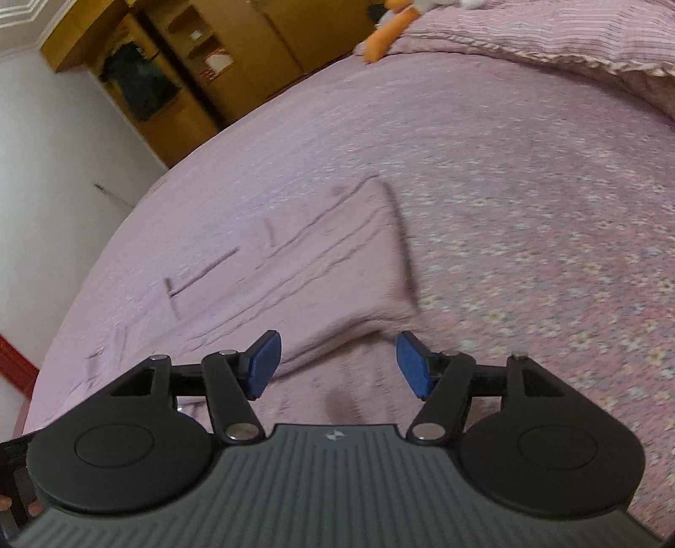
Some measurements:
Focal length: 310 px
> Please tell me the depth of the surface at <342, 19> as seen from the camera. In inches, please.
It's 85.0 inches away.
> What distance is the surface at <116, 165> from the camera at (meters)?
2.792 meters, roughly.
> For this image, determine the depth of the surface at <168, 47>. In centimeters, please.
I'd estimate 251.1 centimeters.
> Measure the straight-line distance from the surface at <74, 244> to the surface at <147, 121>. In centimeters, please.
Straight line: 197.6 centimeters.
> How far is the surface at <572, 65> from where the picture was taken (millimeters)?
293 millimeters, roughly.
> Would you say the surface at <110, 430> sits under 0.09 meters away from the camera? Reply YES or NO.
YES
